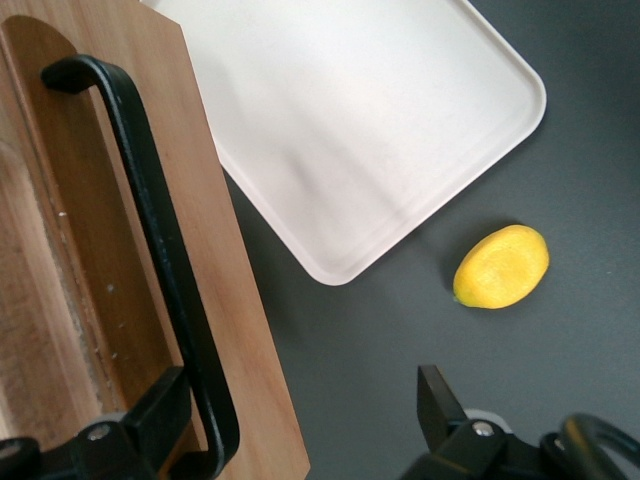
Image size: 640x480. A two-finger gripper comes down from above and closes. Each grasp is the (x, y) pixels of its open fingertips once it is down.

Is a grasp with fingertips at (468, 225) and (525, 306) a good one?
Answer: Yes

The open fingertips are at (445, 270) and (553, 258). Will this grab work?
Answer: Yes

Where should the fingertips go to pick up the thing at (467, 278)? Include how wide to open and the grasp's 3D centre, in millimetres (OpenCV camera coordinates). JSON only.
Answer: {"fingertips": [[466, 235], [529, 298]], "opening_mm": 75, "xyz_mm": [150, 23, 333]}

